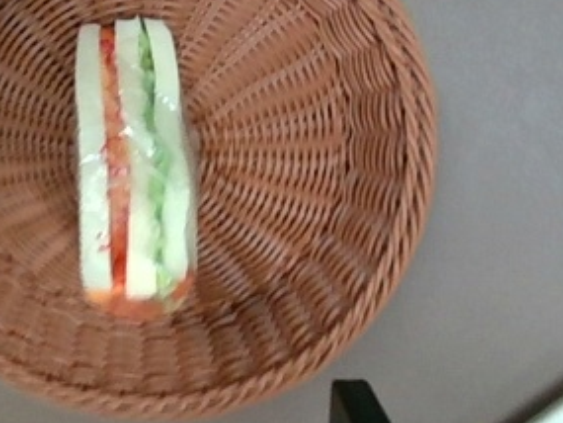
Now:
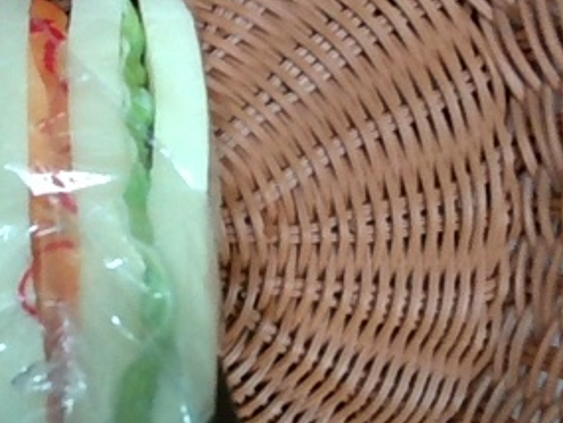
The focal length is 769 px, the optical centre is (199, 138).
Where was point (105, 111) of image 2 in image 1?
[134, 81]
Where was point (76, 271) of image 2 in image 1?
[122, 145]
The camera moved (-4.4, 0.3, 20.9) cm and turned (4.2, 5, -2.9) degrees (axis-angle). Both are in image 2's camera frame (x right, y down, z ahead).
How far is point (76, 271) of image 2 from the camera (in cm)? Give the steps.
Match in image 1: (122, 145)
Lens distortion: small
Without the rotation = (122, 145) rotated by (-4.2, -5, 2.9) degrees = (51, 196)
Disparity in y = 196 - 271 = -75 px
Pixels from centre = 196 - 138 = 58 px
Depth = (focal length * move down - pixels from centre * move ahead) / disparity = (769 * 0.3 - 58 * 20.9) / (-75) = (230.7 - 1212.2) / (-75) = -981.5 / (-75) = 13.1 cm
